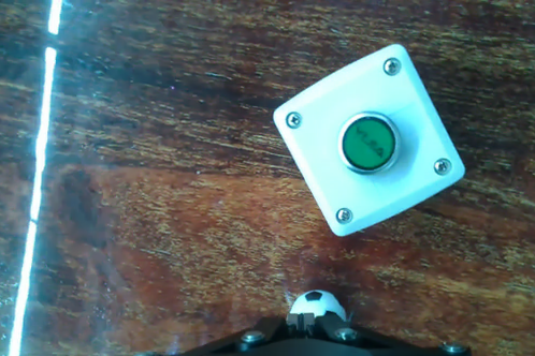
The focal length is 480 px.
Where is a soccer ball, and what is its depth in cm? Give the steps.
Pixel: (316, 301)
Edge pixels: (296, 300), (340, 306)
Size in pixels = sqrt((340 - 296)**2 + (306 - 300)**2) = 44 px
Real size ~ 2.8 cm
Distance = focal length * real size / size in pixels = 480 * 2.8 / 44 = 30.5 cm
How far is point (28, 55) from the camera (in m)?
0.314
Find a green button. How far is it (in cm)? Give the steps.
Pixel: (367, 143)
Edge pixels: (369, 115), (369, 171)
Size in pixels = 171 - 115 = 56 px
Real size ~ 2.5 cm
Distance = focal length * real size / size in pixels = 480 * 2.5 / 56 = 21.4 cm
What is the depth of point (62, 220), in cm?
32.6
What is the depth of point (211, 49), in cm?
30.3
